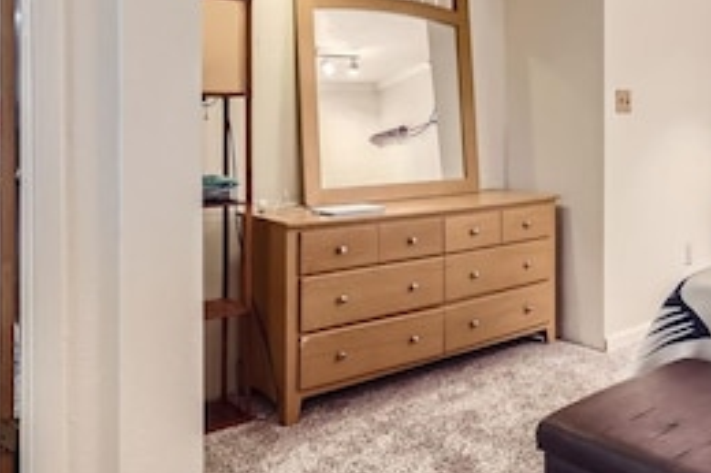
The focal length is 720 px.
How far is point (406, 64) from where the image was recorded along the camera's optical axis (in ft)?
12.0

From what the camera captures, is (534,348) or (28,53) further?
(534,348)

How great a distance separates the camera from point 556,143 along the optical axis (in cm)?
368

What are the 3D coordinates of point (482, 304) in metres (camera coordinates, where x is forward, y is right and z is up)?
(3.43, 0.62, -0.32)

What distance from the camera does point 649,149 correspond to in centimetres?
359

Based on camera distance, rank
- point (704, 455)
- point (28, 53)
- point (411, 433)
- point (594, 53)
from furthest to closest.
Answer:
point (594, 53) → point (411, 433) → point (28, 53) → point (704, 455)

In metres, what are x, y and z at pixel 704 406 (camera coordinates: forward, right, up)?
(1.74, 0.88, -0.44)

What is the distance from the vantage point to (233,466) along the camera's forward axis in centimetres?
275

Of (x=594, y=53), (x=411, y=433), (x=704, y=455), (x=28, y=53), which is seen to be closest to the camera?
(x=704, y=455)

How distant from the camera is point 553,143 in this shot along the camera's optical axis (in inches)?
146

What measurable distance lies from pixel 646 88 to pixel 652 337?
1.77 m

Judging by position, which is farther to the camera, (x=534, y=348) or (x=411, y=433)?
(x=534, y=348)

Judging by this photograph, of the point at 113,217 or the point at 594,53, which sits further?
the point at 594,53

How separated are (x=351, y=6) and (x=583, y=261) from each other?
5.65ft

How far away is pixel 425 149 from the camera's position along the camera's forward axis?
3744 mm

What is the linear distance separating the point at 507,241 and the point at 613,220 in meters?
0.57

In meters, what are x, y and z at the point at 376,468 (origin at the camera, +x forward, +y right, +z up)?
(2.60, 0.11, -0.76)

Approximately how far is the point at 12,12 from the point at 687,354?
7.19 ft

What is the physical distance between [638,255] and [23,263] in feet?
8.81

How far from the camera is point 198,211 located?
2423 mm

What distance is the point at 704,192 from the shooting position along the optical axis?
3894mm

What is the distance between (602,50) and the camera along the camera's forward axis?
10.9ft

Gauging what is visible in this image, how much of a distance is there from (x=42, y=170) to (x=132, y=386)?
66 cm
